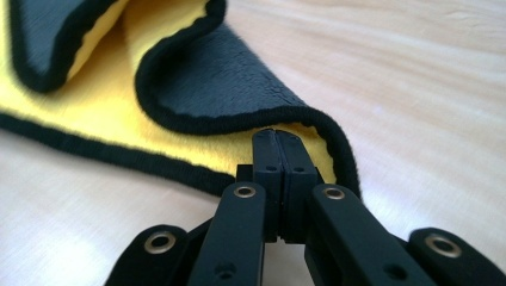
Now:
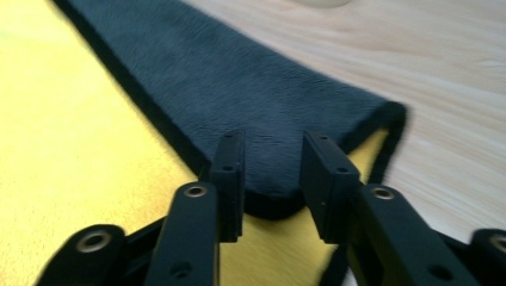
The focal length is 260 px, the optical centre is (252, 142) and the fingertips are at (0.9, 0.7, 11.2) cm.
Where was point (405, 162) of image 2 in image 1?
[356, 132]
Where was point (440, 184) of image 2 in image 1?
[395, 154]
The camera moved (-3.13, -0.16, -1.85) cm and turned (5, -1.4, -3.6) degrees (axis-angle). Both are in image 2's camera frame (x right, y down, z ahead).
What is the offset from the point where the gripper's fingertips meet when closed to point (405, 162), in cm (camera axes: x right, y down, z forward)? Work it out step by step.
In image 1: (356, 132)
Lens distortion: small
Corrected for the turn = (356, 132) rotated by (-5, 1.4, 3.6) degrees = (363, 162)
Parallax in x = 363 - 405 = -42 px
Pixels from centre = 363 - 252 = 111 px
Depth = (focal length · move right - pixels from centre · move ahead) / parallax = (260 · (-3.13) - 111 · (-1.85)) / (-42) = (-813.8 - (-205.35)) / (-42) = -608.45 / (-42) = 14.5 cm
Right of the camera = (x - centre x) · depth / focal length = (405 - 252) · 14.5 / 260 = 8.5 cm
Down from the camera = (y - centre y) · depth / focal length = (162 - 142) · 14.5 / 260 = 1.1 cm
Offset = (right, down, depth) - fingertips = (8.5, 1.1, 14.5) - (0.9, 0.7, 11.2) = (7.6, 0.4, 3.3) cm
Is that point where the fingertips would close? no
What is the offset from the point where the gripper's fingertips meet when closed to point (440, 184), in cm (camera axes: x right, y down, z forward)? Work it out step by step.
In image 1: (395, 154)
Lens distortion: small
Corrected for the turn = (395, 154) rotated by (-5, 1.4, 3.6) degrees = (403, 187)
Parallax in x = 403 - 440 = -37 px
Pixels from centre = 403 - 252 = 151 px
Depth = (focal length · move right - pixels from centre · move ahead) / parallax = (260 · (-3.13) - 151 · (-1.85)) / (-37) = (-813.8 - (-279.35)) / (-37) = -534.45 / (-37) = 14.4 cm
Right of the camera = (x - centre x) · depth / focal length = (440 - 252) · 14.4 / 260 = 10.4 cm
Down from the camera = (y - centre y) · depth / focal length = (184 - 142) · 14.4 / 260 = 2.3 cm
Offset = (right, down, depth) - fingertips = (10.4, 2.3, 14.4) - (0.9, 0.7, 11.2) = (9.5, 1.6, 3.2) cm
Is that point where the fingertips would close? no
